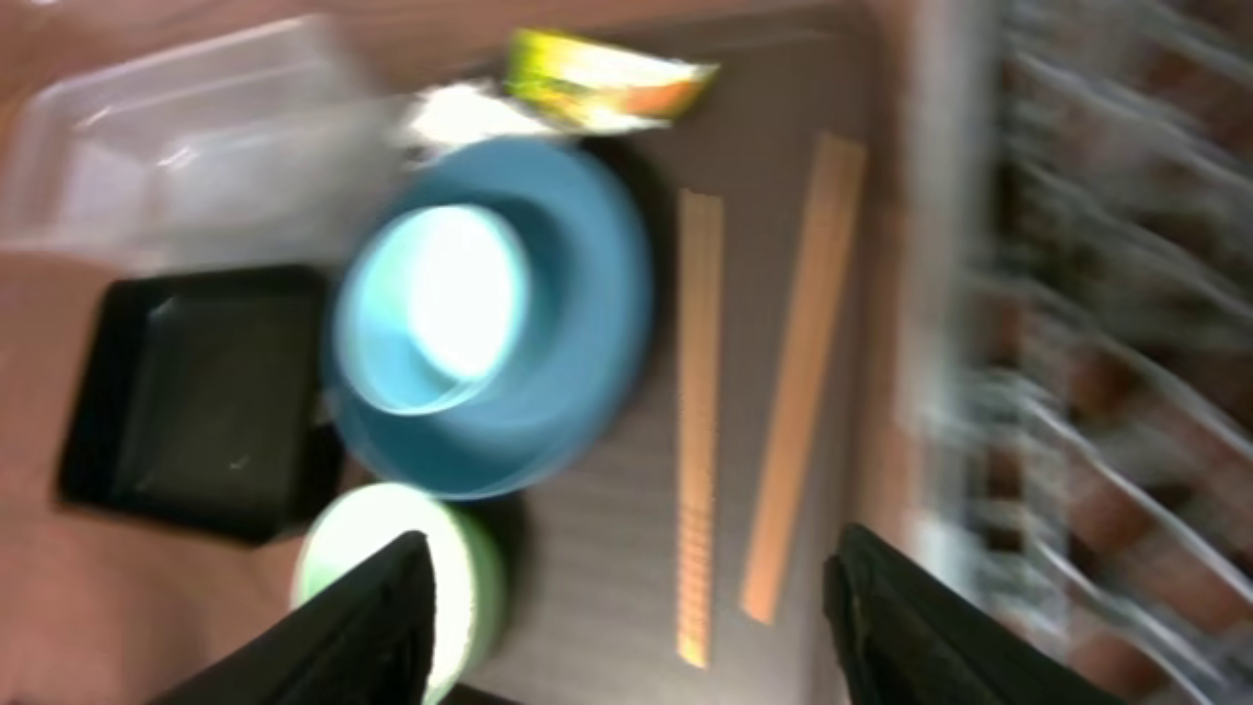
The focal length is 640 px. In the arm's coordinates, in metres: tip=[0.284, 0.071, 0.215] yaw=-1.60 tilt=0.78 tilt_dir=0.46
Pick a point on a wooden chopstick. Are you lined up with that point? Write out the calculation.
Wooden chopstick: at (833, 198)
Where the gripper would land, going straight down: (824, 534)
Offset right in the image ≈ 0.015 m
Offset up in the image ≈ 0.165 m
Image right, in the arm's axes = (cos(yaw), sin(yaw)) = (cos(-1.60), sin(-1.60)) = (-0.029, -1.000)
Image up, in the arm's axes = (-sin(yaw), cos(yaw)) = (1.000, -0.029)
Move = offset right · image right + offset up · image up = 0.015 · (-0.029, -1.000) + 0.165 · (1.000, -0.029) = (0.165, -0.020) m
New position = tip + move = (0.284, 0.071) + (0.165, -0.020) = (0.449, 0.051) m
Distance to move = √(0.165² + (-0.020)²) = 0.166 m
Lined up (within 0.02 m)? 0.166 ≥ 0.02, so no
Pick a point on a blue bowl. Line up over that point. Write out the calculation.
Blue bowl: at (480, 449)
Where the gripper would land, going straight down: (824, 534)
Offset right in the image ≈ -0.181 m
Offset up in the image ≈ 0.042 m
Image right, in the arm's axes = (cos(yaw), sin(yaw)) = (cos(-1.60), sin(-1.60)) = (-0.029, -1.000)
Image up, in the arm's axes = (-sin(yaw), cos(yaw)) = (1.000, -0.029)
Move = offset right · image right + offset up · image up = -0.181 · (-0.029, -1.000) + 0.042 · (1.000, -0.029) = (0.047, 0.180) m
New position = tip + move = (0.284, 0.071) + (0.047, 0.180) = (0.331, 0.251) m
Distance to move = √(0.047² + 0.180²) = 0.186 m
Lined up before the move (within 0.02 m)? 0.186 ≥ 0.02, so no
